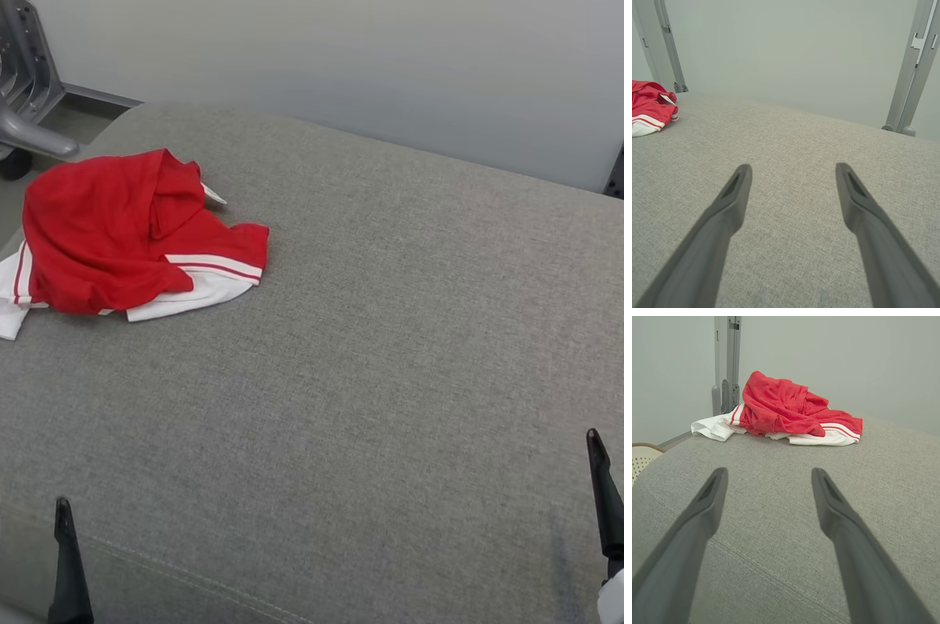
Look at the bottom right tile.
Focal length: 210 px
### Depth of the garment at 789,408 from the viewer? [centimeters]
38.4 cm from the camera.

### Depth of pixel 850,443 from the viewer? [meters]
Depth: 0.376 m.

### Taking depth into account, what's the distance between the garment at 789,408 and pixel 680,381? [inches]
It comes to 22.5 in.

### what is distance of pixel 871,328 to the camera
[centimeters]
Close to 70.7 cm.

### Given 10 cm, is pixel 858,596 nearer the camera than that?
yes

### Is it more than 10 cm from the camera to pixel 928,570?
yes

